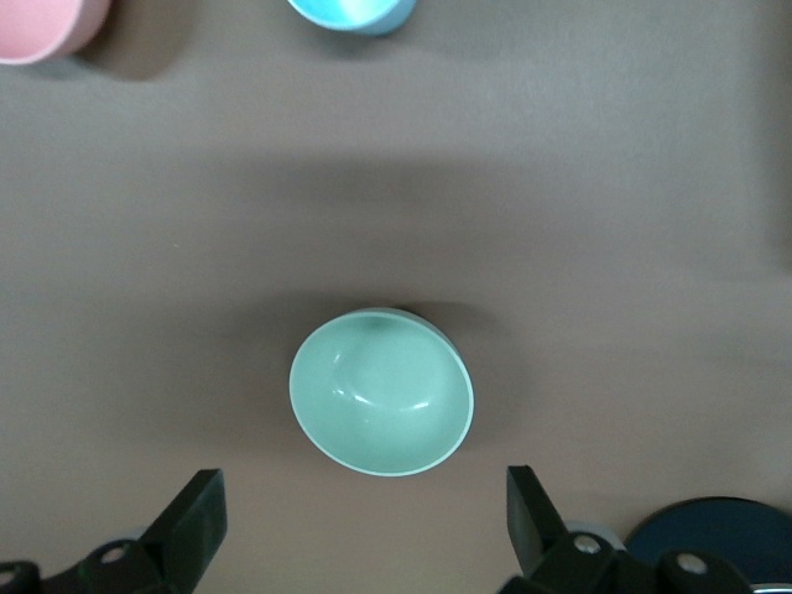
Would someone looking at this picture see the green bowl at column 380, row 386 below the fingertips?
No.
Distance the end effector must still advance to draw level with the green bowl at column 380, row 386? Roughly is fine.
23 cm more.
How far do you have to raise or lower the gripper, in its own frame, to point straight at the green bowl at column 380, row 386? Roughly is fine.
The gripper should go 4 cm down.
